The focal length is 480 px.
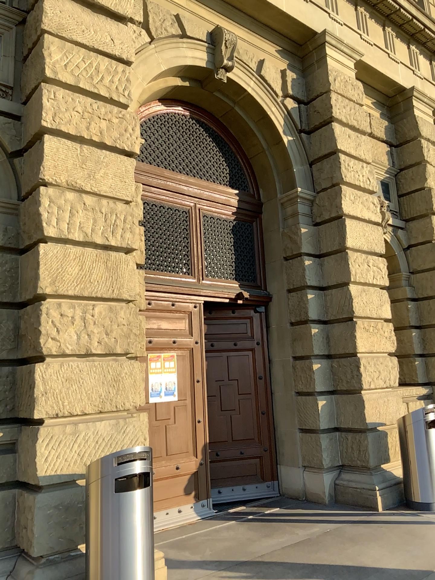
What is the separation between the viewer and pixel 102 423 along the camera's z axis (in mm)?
4176

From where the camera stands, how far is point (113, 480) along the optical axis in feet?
11.3

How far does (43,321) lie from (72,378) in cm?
54

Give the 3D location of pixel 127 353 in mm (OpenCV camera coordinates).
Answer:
(-830, 645, 4461)

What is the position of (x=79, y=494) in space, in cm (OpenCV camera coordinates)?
(-111, 170, 391)

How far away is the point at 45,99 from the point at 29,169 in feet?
2.30

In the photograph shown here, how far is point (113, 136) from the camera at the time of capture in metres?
4.80

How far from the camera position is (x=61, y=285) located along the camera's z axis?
4.14 metres

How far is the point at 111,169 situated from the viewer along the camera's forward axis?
474cm

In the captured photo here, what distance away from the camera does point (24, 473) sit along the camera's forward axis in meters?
3.95

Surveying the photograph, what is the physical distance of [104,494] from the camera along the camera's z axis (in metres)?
3.43

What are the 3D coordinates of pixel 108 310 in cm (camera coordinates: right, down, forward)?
(-99, 24, 443)

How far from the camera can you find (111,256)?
453cm

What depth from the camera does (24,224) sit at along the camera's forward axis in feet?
15.2
